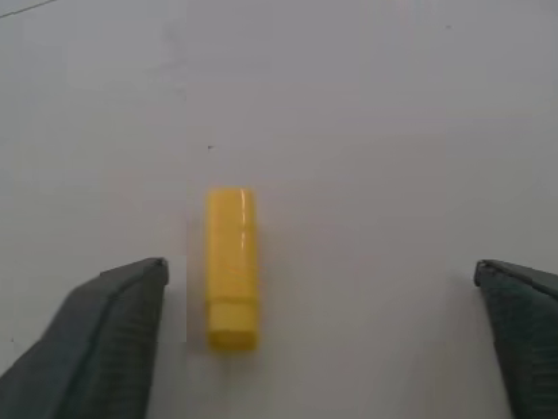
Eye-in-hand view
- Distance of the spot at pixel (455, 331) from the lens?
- ~10.2 centimetres
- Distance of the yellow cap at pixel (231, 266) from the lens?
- ~9.2 centimetres
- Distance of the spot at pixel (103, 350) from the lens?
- ~7.0 centimetres
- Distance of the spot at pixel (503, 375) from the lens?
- ~9.3 centimetres
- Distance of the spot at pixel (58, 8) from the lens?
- ~18.6 centimetres
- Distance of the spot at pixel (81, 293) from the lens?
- ~8.0 centimetres
